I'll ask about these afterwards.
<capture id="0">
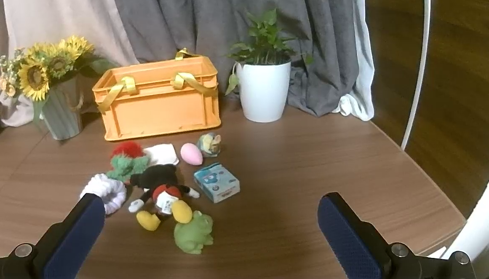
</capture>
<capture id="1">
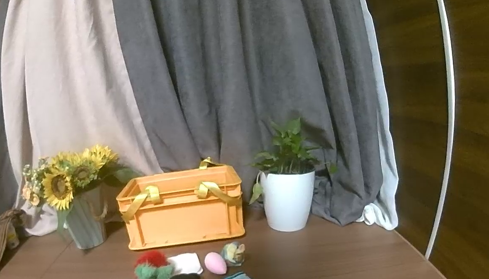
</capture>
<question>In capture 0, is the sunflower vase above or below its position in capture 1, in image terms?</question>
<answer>above</answer>
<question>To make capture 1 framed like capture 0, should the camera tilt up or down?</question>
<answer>down</answer>
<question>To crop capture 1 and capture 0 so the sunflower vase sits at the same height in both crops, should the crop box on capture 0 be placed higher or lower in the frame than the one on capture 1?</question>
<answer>higher</answer>
